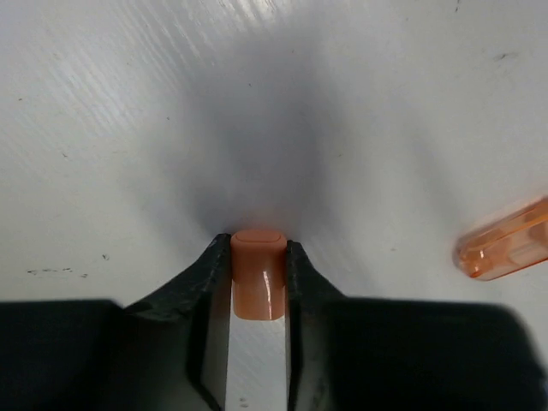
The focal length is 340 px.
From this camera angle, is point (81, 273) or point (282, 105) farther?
point (81, 273)

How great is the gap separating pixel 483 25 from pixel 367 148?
0.058 meters

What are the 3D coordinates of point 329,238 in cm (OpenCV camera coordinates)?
(2.5, 1.3, 15.2)

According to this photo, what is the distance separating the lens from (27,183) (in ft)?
0.446

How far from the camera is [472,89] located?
12.7 centimetres

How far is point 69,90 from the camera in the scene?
122mm

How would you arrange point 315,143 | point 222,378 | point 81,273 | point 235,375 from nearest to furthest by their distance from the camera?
point 222,378
point 315,143
point 81,273
point 235,375

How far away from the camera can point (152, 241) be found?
14.9 centimetres

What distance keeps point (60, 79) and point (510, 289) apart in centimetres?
22.1

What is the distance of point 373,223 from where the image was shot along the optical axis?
0.149 m

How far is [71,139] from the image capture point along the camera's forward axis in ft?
0.424

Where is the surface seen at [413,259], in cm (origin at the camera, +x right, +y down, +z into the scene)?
(6.6, 2.4, 15.8)

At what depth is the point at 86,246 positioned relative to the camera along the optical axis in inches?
5.86

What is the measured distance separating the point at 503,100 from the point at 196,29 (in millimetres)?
119

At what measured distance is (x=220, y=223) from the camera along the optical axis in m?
0.146

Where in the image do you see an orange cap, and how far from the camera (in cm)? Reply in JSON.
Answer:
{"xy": [259, 277], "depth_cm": 13.3}

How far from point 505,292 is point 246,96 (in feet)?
0.521

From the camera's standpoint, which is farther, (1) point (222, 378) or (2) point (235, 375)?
(2) point (235, 375)
